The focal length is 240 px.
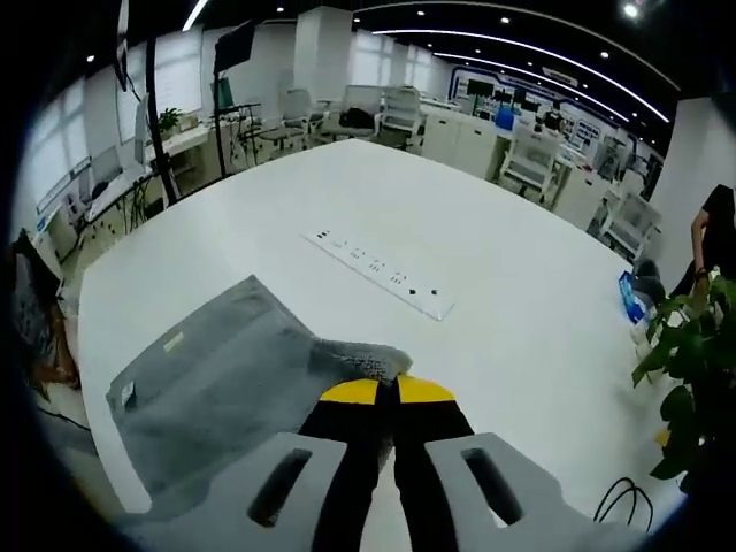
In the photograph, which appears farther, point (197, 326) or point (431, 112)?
point (431, 112)

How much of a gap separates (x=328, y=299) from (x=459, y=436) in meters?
0.289

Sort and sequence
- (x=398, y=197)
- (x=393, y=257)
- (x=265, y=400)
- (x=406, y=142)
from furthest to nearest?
(x=406, y=142) → (x=398, y=197) → (x=393, y=257) → (x=265, y=400)

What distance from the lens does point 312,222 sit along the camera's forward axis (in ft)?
1.540

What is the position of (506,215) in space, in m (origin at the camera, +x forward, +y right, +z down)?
(0.576, 0.333, -0.144)

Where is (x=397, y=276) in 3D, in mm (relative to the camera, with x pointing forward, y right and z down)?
(380, 26, 10)

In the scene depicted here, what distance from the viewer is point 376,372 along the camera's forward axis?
0.121 metres

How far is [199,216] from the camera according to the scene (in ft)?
1.535

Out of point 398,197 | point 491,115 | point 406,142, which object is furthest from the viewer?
point 491,115

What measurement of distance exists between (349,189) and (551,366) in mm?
573

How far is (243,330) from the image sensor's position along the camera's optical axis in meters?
0.279

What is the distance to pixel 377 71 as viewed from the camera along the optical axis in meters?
4.233

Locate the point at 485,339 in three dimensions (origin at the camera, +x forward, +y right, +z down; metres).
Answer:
(0.305, 0.145, 0.097)

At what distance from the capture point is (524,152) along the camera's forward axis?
1.842 meters

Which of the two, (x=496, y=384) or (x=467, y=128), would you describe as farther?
(x=467, y=128)

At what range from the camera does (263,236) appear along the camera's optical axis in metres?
0.428

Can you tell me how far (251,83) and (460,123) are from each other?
3.795m

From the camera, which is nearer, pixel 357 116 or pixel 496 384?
pixel 496 384

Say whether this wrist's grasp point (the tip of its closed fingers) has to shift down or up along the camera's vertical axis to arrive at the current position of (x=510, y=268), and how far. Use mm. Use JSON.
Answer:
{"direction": "up", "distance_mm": 58}

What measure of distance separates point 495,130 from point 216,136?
2533 millimetres

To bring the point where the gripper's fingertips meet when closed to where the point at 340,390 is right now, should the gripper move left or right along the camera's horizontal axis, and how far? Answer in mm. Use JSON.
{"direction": "left", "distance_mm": 29}

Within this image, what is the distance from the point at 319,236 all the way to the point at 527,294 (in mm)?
393

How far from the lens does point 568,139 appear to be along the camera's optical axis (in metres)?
3.834

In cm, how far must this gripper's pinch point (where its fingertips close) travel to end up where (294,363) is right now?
17.6

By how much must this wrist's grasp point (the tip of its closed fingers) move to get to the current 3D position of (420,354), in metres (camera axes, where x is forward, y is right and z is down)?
(0.158, 0.037, 0.049)

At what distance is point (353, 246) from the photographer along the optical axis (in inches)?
16.70

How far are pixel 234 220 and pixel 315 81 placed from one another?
158.60 inches
